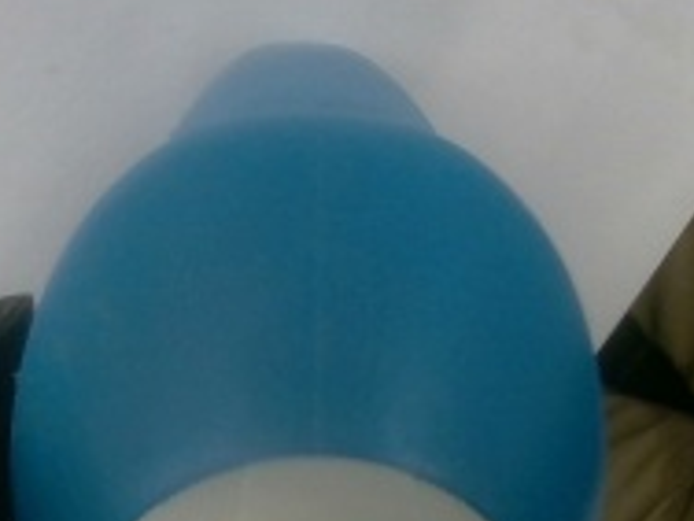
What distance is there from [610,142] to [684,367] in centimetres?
25.9

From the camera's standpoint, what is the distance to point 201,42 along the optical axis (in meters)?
0.215

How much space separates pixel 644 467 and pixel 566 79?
0.923 feet

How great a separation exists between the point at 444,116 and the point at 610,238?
6.1 centimetres

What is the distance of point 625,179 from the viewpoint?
233mm

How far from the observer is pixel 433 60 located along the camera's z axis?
0.221 meters

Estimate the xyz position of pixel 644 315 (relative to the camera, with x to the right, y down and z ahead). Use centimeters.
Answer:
(16.1, 3.0, 44.4)

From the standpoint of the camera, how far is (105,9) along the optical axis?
0.693 feet

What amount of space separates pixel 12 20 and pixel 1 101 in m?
0.022

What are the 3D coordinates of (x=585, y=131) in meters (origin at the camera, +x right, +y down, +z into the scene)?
(0.066, -0.036, 0.229)

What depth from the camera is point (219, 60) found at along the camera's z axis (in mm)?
216

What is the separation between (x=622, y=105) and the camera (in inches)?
8.98

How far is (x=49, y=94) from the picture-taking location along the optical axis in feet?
0.706

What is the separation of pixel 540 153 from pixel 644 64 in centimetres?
3.6

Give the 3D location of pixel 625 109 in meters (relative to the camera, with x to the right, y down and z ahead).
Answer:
(0.077, -0.042, 0.228)

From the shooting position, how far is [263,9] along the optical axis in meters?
0.214

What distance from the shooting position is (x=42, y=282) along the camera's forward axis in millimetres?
226

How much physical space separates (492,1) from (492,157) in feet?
0.136
